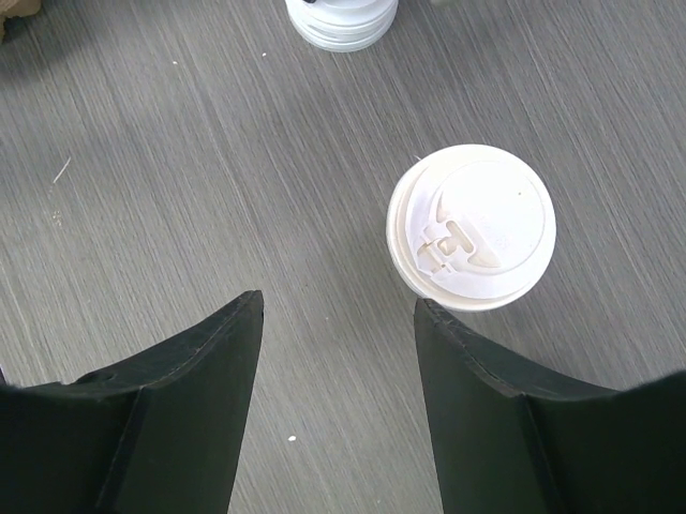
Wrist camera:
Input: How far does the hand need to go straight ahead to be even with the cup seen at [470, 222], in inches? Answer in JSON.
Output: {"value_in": 2.7}
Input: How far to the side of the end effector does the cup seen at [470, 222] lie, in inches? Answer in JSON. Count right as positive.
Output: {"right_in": 2.6}
